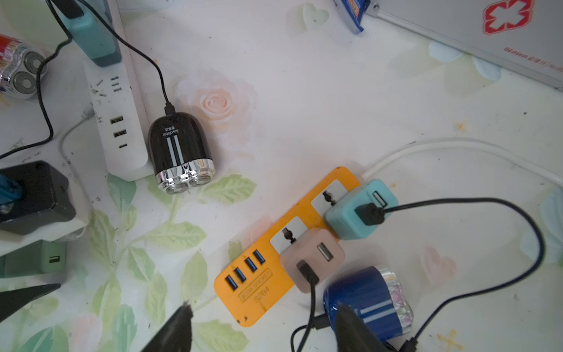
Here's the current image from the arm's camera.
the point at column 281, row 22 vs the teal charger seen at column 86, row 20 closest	the teal charger seen at column 86, row 20
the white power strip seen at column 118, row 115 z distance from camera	21.6 centimeters
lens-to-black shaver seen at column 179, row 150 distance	20.7 centimeters
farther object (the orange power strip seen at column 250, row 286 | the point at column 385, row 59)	the point at column 385, row 59
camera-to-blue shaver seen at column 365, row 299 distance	19.6 centimeters
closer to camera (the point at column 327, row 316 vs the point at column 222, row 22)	the point at column 327, row 316
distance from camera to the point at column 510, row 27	25.8 centimeters
